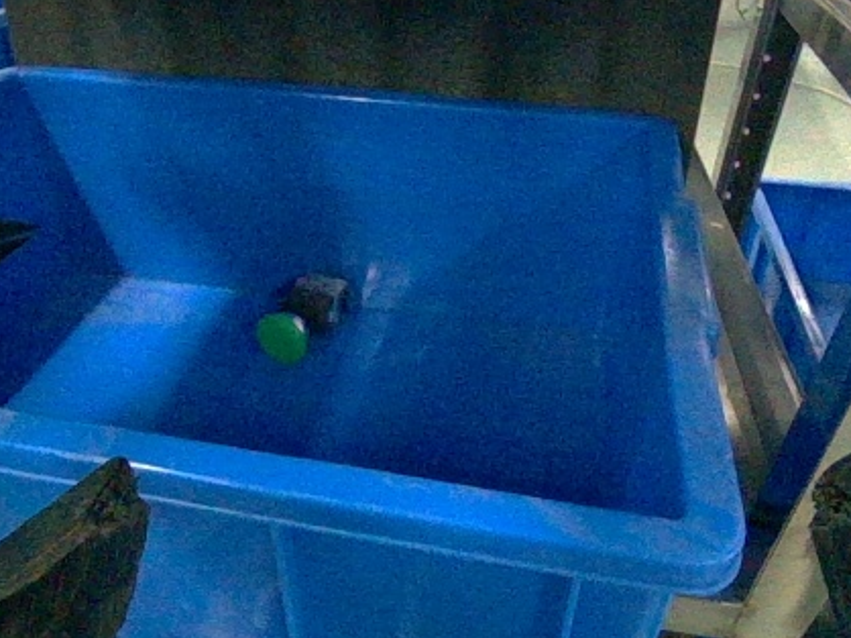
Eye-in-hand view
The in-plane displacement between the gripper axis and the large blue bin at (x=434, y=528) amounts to 1 millimetre to the left and 109 millimetres down.
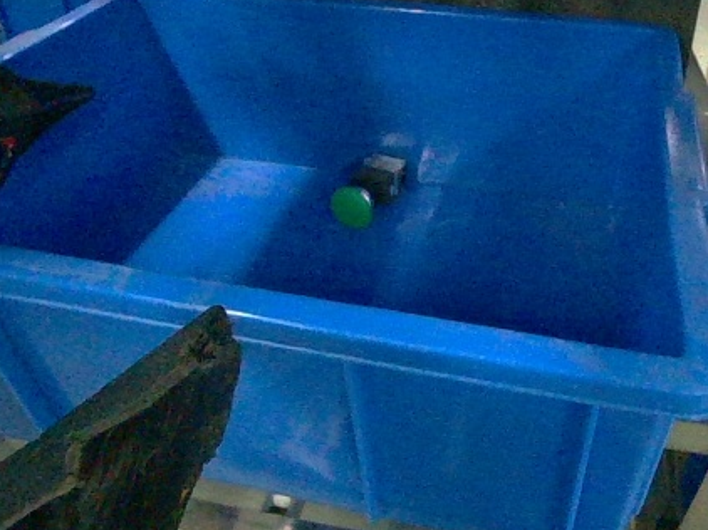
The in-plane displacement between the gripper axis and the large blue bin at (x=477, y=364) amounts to 1 millimetre to the left and 109 millimetres down.
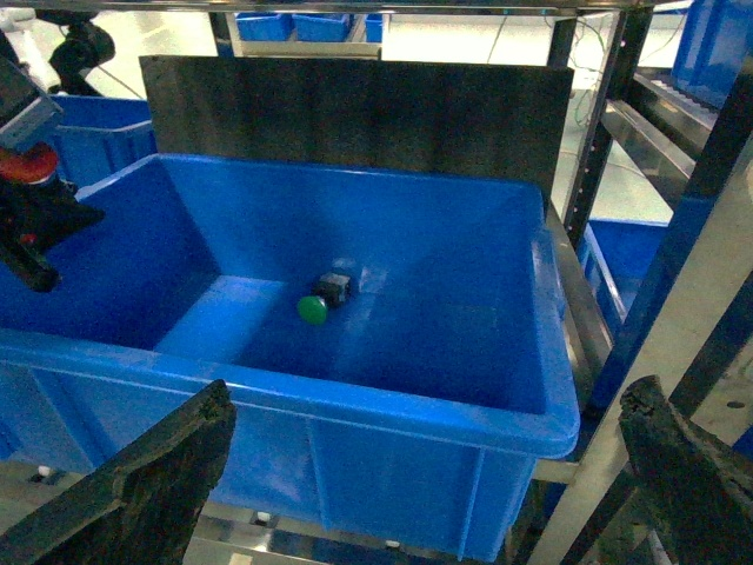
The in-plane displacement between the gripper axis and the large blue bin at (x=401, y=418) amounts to 1 millimetre to the left and 108 millimetres down.
